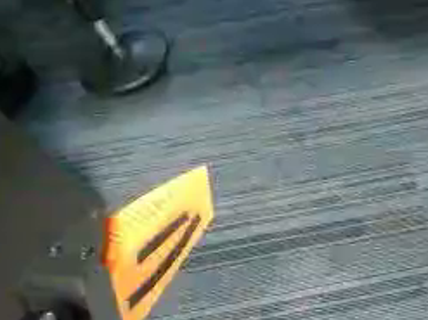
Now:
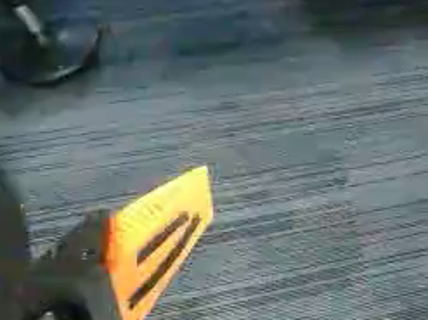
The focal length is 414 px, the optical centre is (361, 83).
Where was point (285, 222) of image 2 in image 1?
[356, 228]
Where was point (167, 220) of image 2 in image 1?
on the gripper
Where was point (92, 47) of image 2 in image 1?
[162, 57]
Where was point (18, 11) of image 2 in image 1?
[95, 25]
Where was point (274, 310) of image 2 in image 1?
[352, 317]
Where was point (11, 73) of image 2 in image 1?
[90, 84]
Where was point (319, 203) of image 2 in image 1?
[391, 208]
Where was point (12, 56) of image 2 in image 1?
[91, 68]
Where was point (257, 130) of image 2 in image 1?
[322, 135]
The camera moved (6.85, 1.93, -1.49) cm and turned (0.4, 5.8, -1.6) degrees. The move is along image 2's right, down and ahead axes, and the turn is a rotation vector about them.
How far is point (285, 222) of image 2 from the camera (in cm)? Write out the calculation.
In image 1: (356, 228)
Lens distortion: small
Without the rotation = (356, 228) rotated by (-0.4, -5.8, 1.6) degrees = (310, 231)
Shift in x = 310 - 285 = 25 px
Pixels from centre = 310 - 361 = -51 px
Depth = (focal length · move right - pixels from centre · move ahead) / shift = (414 · 6.85 - (-51) · (-1.49)) / 25 = (2835.9 - 75.99) / 25 = 2759.91 / 25 = 110.4 cm
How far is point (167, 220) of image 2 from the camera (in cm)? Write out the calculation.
In image 1: it moves with the camera, so can't triangulate
Estimated depth ≈ 15.2 cm
